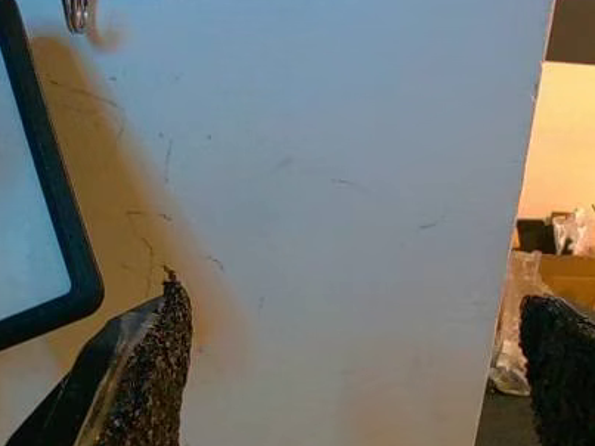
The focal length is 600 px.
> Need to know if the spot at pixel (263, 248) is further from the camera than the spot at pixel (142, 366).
yep
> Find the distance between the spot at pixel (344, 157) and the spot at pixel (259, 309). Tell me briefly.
approx 2.7 in
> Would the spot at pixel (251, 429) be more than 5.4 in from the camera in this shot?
yep
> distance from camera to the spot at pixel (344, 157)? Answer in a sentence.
It's about 9.0 in away.
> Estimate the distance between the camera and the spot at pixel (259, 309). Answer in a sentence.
Its depth is about 9.5 in.
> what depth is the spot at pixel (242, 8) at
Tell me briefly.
Depth: 8.3 in.
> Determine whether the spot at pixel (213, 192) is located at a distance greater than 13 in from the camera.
nope
